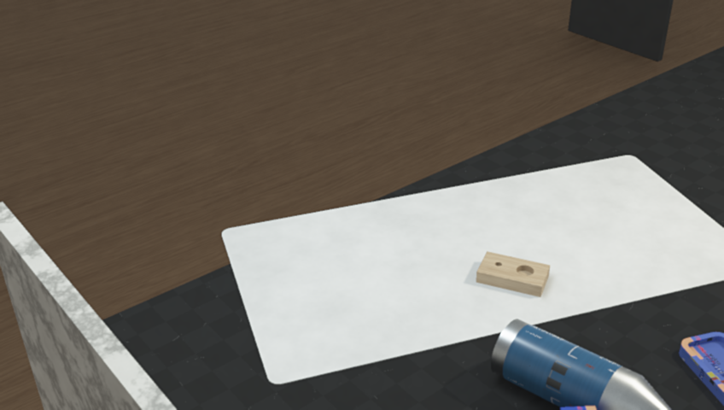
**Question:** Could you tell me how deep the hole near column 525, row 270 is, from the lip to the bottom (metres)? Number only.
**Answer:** 0.009

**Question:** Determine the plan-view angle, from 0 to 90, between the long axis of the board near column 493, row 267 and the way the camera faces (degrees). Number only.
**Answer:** 67

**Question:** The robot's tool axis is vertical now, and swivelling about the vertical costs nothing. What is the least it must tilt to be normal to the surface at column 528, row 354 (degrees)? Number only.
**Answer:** 41

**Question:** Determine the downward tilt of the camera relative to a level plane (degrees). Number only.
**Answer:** 32

